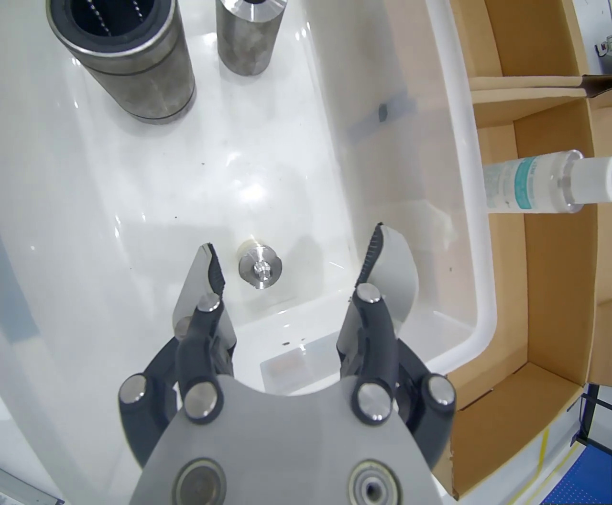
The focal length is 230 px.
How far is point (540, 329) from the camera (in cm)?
25.7
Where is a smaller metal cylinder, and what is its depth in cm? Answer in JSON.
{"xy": [248, 35], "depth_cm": 12.1}
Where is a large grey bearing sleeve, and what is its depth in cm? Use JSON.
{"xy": [126, 58], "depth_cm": 8.7}
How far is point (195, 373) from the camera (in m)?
0.06
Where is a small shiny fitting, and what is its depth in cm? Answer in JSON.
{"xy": [259, 270], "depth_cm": 15.6}
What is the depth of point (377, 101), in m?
0.13
